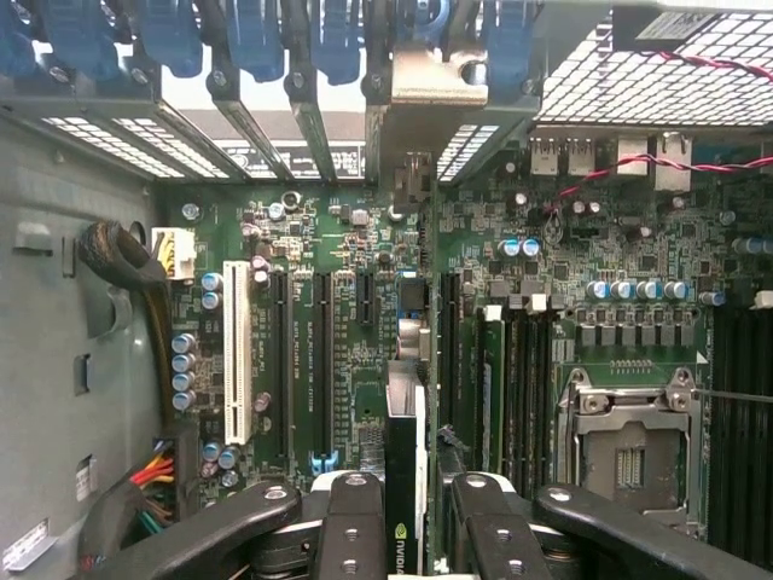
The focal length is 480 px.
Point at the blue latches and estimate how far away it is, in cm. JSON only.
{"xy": [254, 38], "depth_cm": 10.9}
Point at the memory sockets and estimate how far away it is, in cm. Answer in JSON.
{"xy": [521, 386], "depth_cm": 23.6}
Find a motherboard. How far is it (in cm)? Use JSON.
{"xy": [337, 230], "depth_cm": 23.5}
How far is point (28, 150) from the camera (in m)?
0.144
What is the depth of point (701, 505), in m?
0.246
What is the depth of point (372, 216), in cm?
23.5
